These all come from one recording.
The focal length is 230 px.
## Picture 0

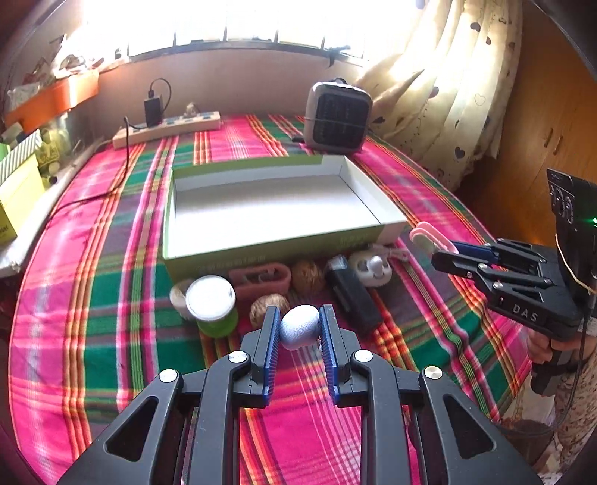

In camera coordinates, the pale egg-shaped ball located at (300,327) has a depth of 104 millimeters.
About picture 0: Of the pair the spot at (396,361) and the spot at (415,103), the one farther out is the spot at (415,103).
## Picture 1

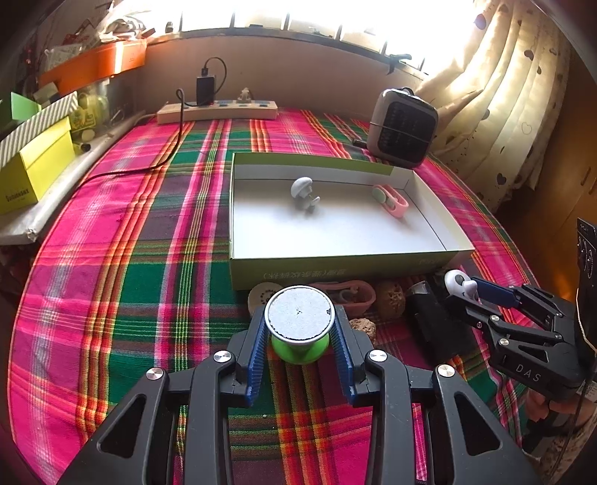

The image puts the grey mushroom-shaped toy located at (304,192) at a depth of 226 millimeters.
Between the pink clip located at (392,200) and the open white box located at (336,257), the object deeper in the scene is the pink clip.
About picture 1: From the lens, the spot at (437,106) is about 486 millimeters away.
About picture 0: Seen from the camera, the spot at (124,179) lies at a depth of 269 millimeters.
